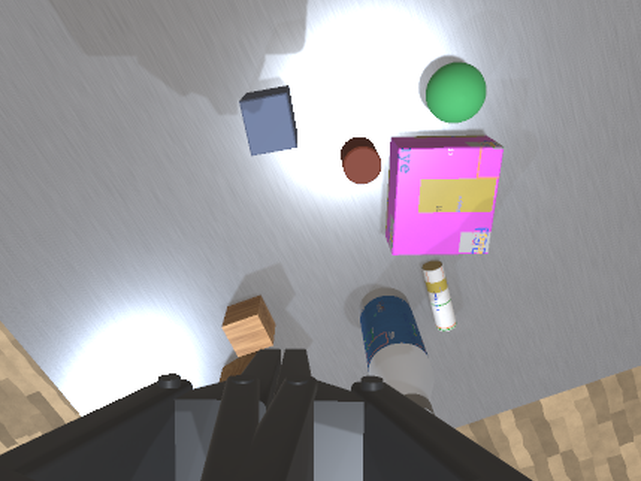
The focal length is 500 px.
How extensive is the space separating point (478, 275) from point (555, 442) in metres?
1.46

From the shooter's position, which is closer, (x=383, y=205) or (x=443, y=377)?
(x=383, y=205)

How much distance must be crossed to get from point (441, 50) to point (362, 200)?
0.427ft

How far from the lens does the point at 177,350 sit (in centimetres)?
48.3

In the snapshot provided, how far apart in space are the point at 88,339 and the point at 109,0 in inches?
11.86

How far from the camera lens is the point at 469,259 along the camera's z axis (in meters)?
0.45

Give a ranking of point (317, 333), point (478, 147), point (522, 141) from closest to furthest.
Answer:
point (478, 147) < point (522, 141) < point (317, 333)

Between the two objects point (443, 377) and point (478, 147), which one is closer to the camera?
point (478, 147)

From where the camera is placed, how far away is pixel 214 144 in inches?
15.91

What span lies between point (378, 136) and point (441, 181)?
0.211 ft

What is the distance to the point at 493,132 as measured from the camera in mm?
405

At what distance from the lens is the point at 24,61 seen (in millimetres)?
376

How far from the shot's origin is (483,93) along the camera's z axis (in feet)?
1.18

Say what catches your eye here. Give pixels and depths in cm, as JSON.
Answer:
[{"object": "box", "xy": [441, 194], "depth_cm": 38.2}, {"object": "battery", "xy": [438, 295], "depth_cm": 44.3}, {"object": "block", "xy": [269, 120], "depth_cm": 35.2}, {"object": "ball", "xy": [456, 93], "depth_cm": 35.2}, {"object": "bottle", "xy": [396, 345], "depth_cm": 37.8}, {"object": "cylinder", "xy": [360, 160], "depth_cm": 37.4}]

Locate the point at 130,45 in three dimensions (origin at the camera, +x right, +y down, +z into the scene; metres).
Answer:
(-0.141, -0.145, 0.373)

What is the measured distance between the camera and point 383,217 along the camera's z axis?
0.43 meters

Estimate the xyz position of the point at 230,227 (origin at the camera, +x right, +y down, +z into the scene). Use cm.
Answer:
(-7.8, -1.1, 43.3)

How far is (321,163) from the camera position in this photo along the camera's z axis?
0.41 metres
